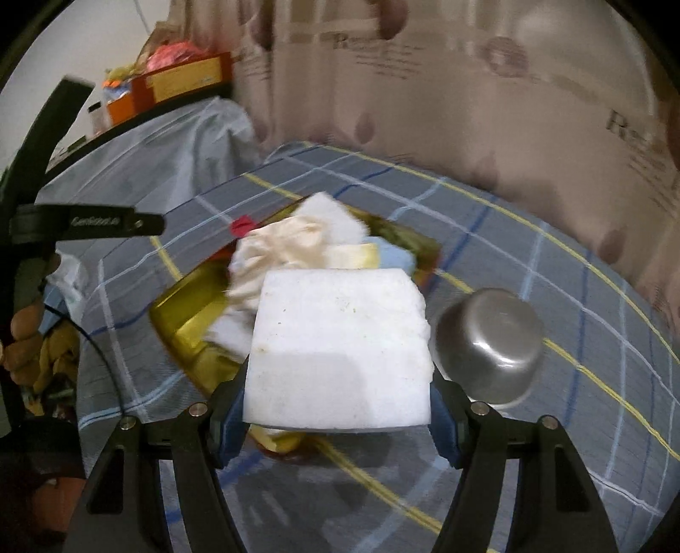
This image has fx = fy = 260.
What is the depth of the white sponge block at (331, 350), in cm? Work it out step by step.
Physical span ≈ 6.9 cm
Edges: (250, 350), (429, 350)
Span in pixels = 429 − 250 = 179 px
Depth = focal length × physical span ÷ span in pixels = 260 × 6.9 ÷ 179 = 10.0 cm
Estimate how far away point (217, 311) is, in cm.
24.6
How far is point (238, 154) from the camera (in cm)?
80.8
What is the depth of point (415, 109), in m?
0.397
